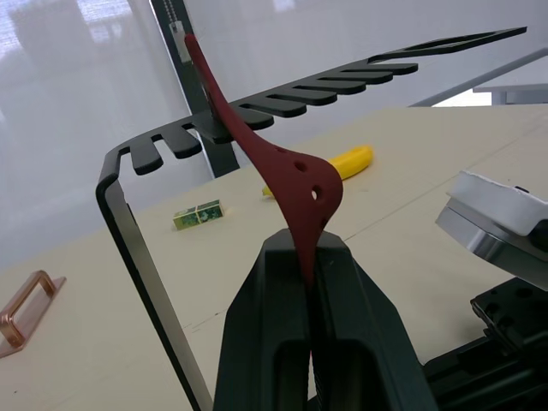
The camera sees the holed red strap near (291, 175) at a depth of 8cm.
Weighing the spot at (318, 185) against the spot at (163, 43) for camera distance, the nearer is the spot at (318, 185).
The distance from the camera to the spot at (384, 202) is 42cm.
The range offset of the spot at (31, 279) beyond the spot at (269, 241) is 36cm.
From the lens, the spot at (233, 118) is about 8cm away.
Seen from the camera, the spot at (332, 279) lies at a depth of 7cm.
